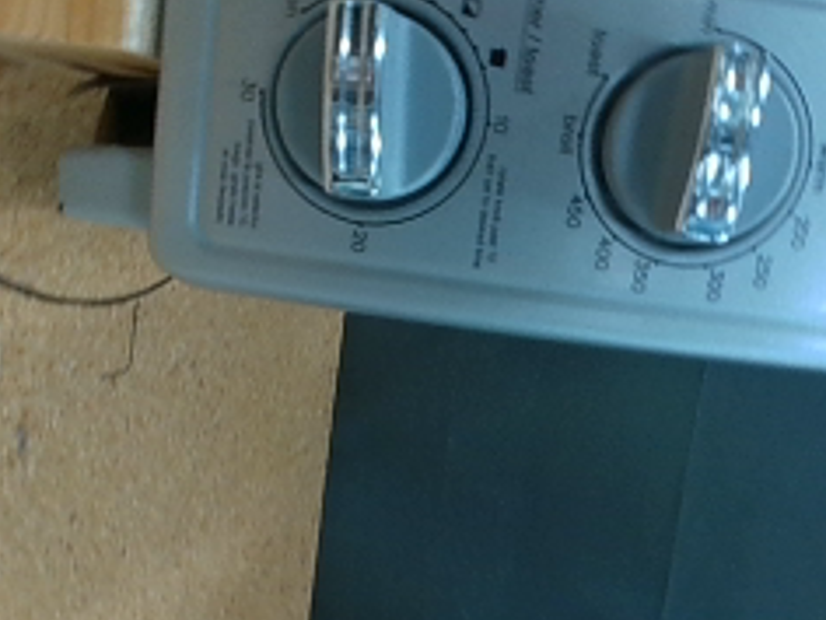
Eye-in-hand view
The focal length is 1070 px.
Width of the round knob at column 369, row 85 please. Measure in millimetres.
36mm
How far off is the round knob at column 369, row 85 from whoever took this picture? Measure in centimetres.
18.5cm
